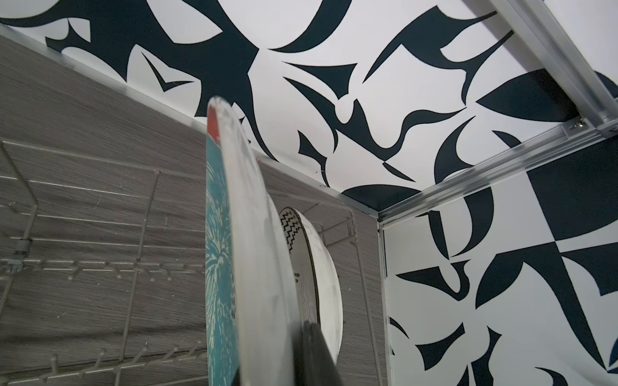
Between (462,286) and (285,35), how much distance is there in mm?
531

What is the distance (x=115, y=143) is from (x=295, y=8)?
323 millimetres

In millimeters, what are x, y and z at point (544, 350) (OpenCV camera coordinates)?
(345, 216, 401)

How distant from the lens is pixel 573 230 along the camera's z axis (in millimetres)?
422

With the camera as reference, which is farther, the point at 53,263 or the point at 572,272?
the point at 572,272

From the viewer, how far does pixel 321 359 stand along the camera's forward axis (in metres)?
0.074

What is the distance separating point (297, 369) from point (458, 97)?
1.546ft

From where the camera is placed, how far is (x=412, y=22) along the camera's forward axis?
343 mm

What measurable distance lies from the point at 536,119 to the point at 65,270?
2.359 ft

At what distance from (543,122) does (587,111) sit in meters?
0.058

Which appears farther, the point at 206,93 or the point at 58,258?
the point at 206,93

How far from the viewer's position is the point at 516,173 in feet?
1.681

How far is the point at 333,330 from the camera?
20.8 centimetres

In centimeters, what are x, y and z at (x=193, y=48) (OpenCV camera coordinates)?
(-18.0, -20.9, 37.8)

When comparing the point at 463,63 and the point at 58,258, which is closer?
the point at 58,258

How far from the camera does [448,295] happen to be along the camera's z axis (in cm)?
53.5

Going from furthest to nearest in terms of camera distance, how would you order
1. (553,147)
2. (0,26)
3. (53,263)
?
1. (553,147)
2. (0,26)
3. (53,263)

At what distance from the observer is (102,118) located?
1.216 feet

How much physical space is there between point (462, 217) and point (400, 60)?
0.353m

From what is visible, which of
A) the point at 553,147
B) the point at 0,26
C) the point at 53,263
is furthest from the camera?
the point at 553,147

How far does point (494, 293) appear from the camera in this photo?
475 millimetres

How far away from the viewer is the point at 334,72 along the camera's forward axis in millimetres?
402

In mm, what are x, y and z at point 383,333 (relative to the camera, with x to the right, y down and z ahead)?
(151, 270, 537)
